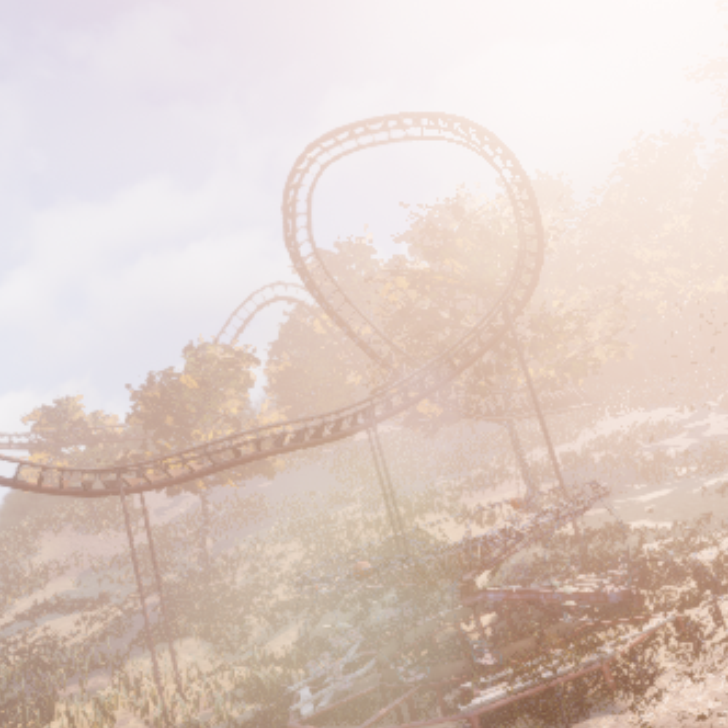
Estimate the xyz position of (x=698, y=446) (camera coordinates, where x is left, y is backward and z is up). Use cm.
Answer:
(-2484, -4940, -605)

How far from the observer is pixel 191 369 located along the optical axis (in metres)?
50.9

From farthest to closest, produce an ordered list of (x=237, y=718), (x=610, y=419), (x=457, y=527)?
1. (x=610, y=419)
2. (x=457, y=527)
3. (x=237, y=718)

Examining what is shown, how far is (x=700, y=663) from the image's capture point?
1555 cm

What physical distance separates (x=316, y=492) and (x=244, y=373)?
63.7ft

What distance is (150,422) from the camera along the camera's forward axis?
52132mm

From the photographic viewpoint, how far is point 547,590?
21634 mm

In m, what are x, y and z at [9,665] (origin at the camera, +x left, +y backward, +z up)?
(18.93, -42.71, -16.33)

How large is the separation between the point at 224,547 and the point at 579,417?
40.1m

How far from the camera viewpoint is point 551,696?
56.0 ft

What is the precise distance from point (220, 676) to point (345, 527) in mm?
20074

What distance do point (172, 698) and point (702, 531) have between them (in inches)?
864

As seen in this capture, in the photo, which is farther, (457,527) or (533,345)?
(457,527)

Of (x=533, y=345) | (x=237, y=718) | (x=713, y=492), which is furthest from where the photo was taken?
(x=533, y=345)

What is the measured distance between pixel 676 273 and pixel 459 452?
1101 inches

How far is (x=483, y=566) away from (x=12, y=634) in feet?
134

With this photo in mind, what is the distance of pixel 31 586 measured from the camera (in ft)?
193

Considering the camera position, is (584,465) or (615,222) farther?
(615,222)

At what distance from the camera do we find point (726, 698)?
44.1 feet

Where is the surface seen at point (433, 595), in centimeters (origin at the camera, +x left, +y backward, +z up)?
(-344, -3313, -1063)

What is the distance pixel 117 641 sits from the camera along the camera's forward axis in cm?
4216

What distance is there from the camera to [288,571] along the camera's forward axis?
47.3 meters

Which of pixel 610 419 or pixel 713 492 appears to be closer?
pixel 713 492
